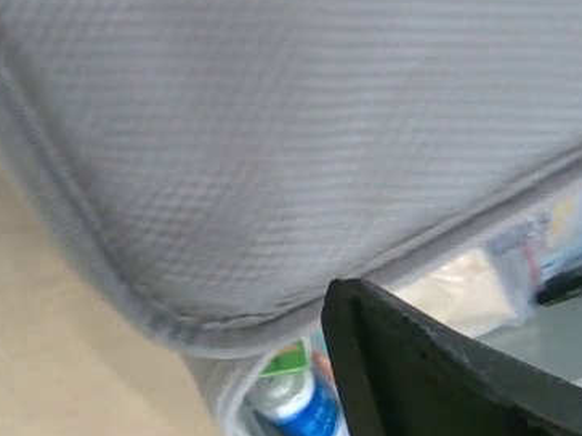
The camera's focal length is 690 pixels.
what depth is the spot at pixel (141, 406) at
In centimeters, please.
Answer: 36.5 centimeters
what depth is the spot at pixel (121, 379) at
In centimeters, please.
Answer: 33.8 centimeters
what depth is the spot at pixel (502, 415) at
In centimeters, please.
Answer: 8.9 centimeters
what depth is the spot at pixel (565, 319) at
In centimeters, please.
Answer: 42.0 centimeters
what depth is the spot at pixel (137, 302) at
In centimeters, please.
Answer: 17.9 centimeters
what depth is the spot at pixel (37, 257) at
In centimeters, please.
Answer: 25.5 centimeters
